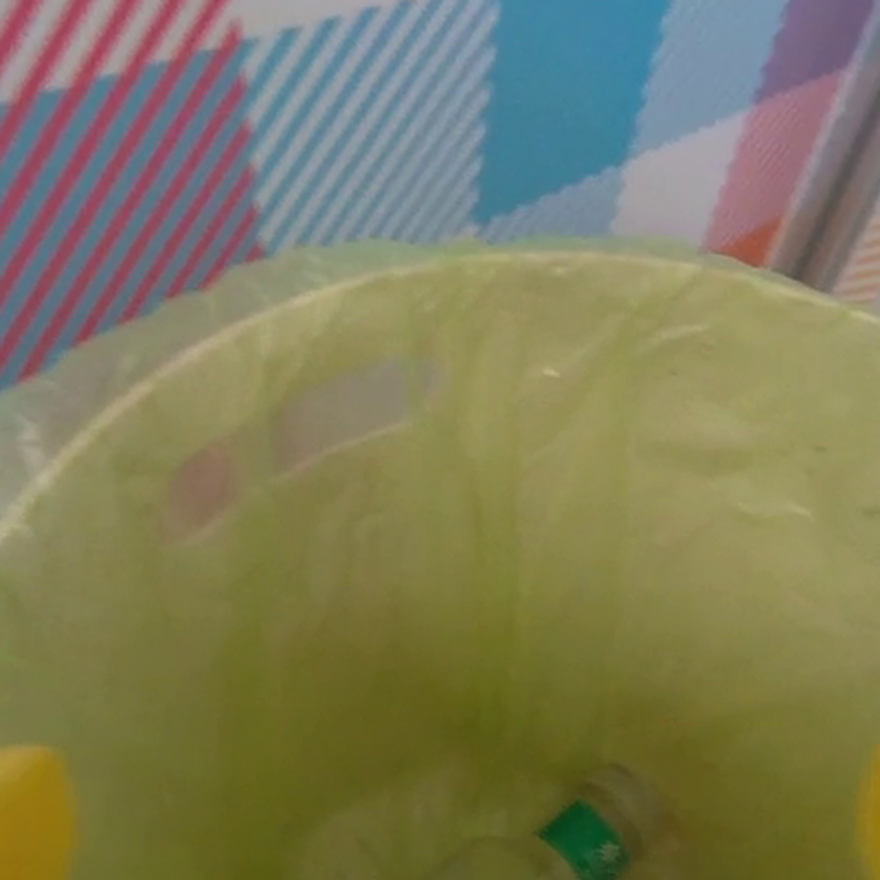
Determine the vertical component, in the gripper camera image, of the green-labelled bottle at (569,841)'s offset from the gripper's pointing line. Use millimeters. 232 millimeters down
What left/right and up/down correction puts the bin at (426,290) dead ahead of the jaws? Use millimeters. 8 millimeters left and 17 millimeters up
